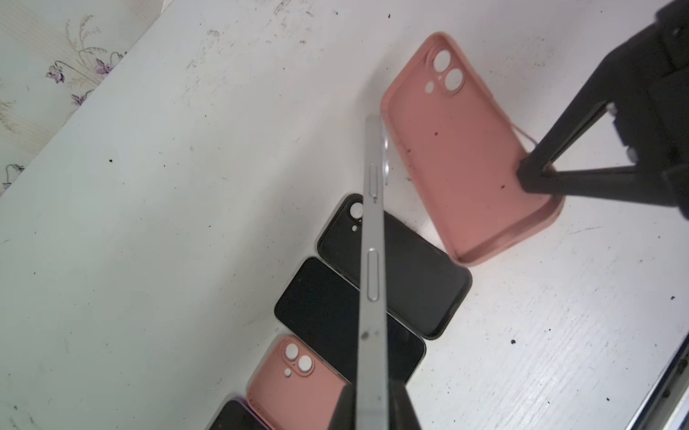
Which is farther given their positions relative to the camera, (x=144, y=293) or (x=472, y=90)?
(x=144, y=293)

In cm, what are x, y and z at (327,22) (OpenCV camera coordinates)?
(-1.9, -22.8, 40.4)

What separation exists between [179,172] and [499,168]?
368 millimetres

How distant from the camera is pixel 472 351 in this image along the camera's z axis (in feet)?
0.896

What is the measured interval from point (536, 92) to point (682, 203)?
10.15 inches

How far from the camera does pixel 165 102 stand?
43.6 cm

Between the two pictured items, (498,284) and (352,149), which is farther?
(352,149)

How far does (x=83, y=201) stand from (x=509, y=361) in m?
0.525

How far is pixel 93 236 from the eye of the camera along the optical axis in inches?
16.17

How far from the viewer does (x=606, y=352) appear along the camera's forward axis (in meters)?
0.246

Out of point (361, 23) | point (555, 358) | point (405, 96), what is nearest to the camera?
point (405, 96)

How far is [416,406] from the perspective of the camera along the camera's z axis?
275mm

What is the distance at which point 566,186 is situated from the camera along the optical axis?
15.7 centimetres

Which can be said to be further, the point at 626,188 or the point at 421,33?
the point at 421,33

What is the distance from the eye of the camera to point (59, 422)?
0.362 metres

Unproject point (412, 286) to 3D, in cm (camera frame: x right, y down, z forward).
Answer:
(6.8, 6.6, 29.7)

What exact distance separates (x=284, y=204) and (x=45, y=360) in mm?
323

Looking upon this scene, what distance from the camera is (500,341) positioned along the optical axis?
0.269 meters

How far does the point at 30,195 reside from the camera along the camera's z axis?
0.453 meters

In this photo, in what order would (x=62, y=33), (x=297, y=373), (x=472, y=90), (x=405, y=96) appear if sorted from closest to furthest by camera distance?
(x=472, y=90) < (x=405, y=96) < (x=297, y=373) < (x=62, y=33)

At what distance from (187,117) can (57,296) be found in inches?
9.95

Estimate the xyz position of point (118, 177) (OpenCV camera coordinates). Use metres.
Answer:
(-0.283, -0.044, 0.424)

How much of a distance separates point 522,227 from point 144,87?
49.3 cm
